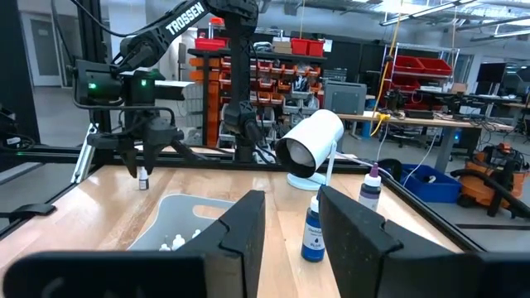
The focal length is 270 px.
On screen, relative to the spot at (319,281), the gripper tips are higher.
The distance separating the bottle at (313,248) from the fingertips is 29.2 centimetres.
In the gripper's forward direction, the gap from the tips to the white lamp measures 40.2 centimetres.
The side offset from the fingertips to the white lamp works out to 6.7 centimetres to the right.
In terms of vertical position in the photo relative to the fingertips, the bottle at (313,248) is further down.
